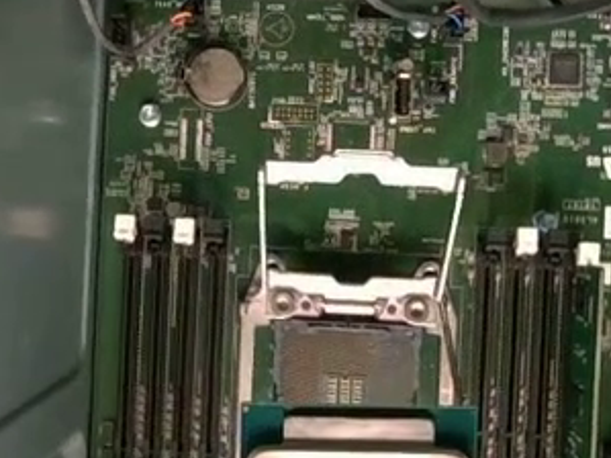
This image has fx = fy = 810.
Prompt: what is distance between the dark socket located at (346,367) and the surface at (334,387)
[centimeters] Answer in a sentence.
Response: My estimate is 0.9 cm.

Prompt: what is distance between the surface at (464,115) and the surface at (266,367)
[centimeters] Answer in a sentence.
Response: My estimate is 11.5 cm.

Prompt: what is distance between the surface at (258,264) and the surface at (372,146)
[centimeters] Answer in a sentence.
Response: My estimate is 5.9 cm.

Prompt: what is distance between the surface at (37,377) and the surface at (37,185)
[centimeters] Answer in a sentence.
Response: My estimate is 5.8 cm.

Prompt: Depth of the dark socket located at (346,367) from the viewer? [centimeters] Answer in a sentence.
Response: It's 29.0 cm away.

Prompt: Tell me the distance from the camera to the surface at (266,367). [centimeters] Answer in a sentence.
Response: It's 29.5 cm away.

